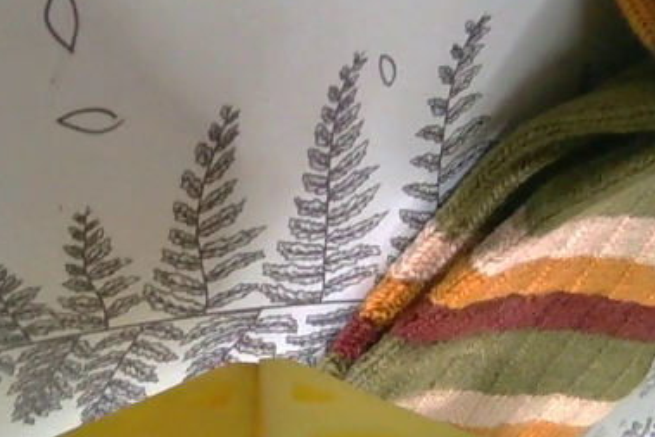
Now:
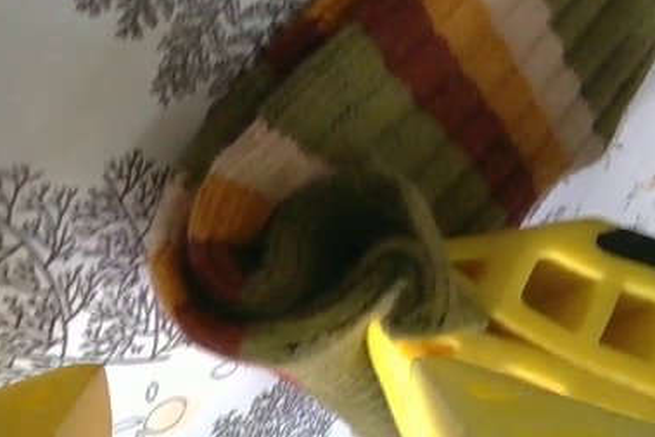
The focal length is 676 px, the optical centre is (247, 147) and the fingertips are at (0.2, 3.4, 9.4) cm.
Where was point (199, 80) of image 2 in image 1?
[63, 399]
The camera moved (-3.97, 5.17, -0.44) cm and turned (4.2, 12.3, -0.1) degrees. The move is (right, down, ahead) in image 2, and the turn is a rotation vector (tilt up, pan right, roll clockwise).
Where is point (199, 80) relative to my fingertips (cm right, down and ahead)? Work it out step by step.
In image 1: (63, 399)
Lens distortion: small
Without the rotation = (63, 399) rotated by (-4.2, -12.3, 0.1) degrees = (-115, 483)
Disparity in y = 483 - 80 = 403 px
Pixels from centre = 483 - 147 = 336 px
Depth = (focal length * move down - pixels from centre * move ahead) / disparity = (676 * 5.17 - 336 * (-0.44)) / 403 = (3494.92 - (-147.84)) / 403 = 3642.76 / 403 = 9.0 cm
Right of the camera = (x - centre x) * depth / focal length = (199 - 247) * 9.0 / 676 = -0.6 cm
Down from the camera = (y - centre y) * depth / focal length = (80 - 147) * 9.0 / 676 = -0.9 cm
Offset = (right, down, depth) - fingertips = (-0.6, -0.9, 9.0) - (0.2, 3.4, 9.4) = (-0.8, -4.3, -0.4) cm
Is that point where the fingertips would close? no
